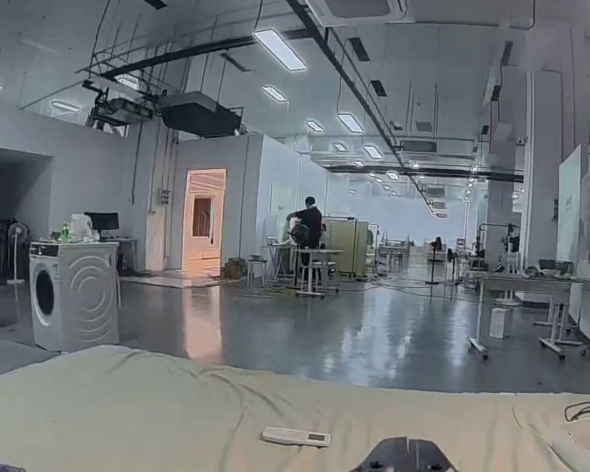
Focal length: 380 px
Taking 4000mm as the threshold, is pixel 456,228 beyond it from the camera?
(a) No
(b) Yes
(b) Yes
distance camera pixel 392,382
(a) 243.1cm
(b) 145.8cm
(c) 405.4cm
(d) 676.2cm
(a) 243.1cm
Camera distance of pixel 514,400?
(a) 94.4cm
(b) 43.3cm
(a) 94.4cm
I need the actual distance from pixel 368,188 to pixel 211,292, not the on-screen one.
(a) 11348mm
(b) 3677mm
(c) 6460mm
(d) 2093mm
(b) 3677mm
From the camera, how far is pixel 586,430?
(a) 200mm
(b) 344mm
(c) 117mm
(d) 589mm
(d) 589mm
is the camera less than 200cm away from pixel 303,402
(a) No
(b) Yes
(b) Yes
